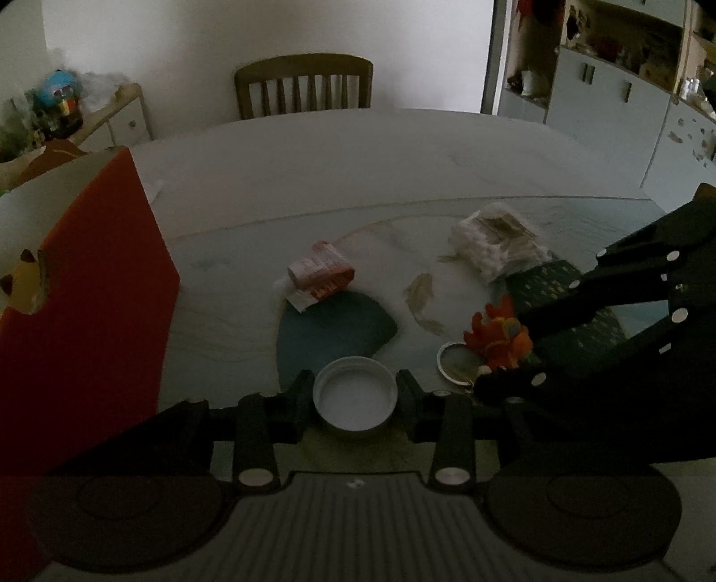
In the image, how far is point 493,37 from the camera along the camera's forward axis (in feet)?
6.843

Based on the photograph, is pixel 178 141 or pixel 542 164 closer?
pixel 542 164

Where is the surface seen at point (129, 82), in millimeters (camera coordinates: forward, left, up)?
(763, 757, 730)

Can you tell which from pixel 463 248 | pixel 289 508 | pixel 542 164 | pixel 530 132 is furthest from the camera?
pixel 530 132

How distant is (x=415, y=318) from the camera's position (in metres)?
0.203

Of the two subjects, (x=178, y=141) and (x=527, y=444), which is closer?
(x=527, y=444)

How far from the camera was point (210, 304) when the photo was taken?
21.0cm

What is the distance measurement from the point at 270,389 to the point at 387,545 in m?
0.137

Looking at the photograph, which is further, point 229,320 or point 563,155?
point 563,155

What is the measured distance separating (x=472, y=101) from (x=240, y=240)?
1.309m

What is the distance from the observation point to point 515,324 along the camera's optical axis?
16.9 centimetres

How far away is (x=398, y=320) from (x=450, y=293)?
4.4cm

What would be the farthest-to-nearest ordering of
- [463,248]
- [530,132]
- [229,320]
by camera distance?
[530,132] > [463,248] > [229,320]

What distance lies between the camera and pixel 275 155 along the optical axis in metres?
0.363

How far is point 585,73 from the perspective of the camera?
1.456 metres

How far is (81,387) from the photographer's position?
0.314 feet

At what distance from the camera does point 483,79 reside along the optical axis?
1.078 m

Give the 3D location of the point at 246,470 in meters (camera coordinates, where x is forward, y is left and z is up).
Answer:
(0.063, 0.023, -0.037)

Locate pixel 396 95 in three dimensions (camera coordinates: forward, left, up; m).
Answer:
(1.081, -0.157, 0.755)

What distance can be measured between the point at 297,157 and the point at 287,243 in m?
0.162

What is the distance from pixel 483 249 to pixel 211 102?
1123 millimetres

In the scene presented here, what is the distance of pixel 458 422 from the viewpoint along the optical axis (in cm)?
8.5

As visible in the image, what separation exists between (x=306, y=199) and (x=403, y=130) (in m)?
0.225
